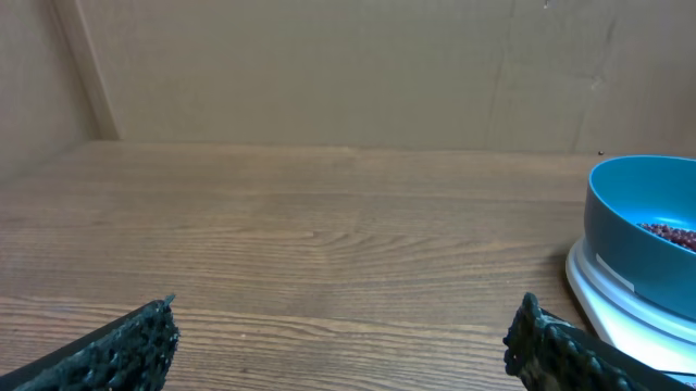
Q1. Please tell me the depth of pixel (634, 79) as seen from the camera. Report lengths in m.
A1. 0.528 m.

Q2. quick check: pixel (241, 120) or pixel (604, 216) closer to cam?
A2. Pixel (604, 216).

Q3. Distance, pixel (642, 215) to pixel (619, 74)? Report lengths in m.
A3. 0.302 m.

Q4. Pixel (642, 215) closer than pixel (245, 26)? (yes/no)
A4. Yes.

Q5. Please tell me the depth of pixel (153, 175) as seen from the camera. Report lengths in m.
A5. 0.530 m.

Q6. Is pixel (619, 74) more than 0.95 m from where the picture was taken? (yes/no)
A6. No.

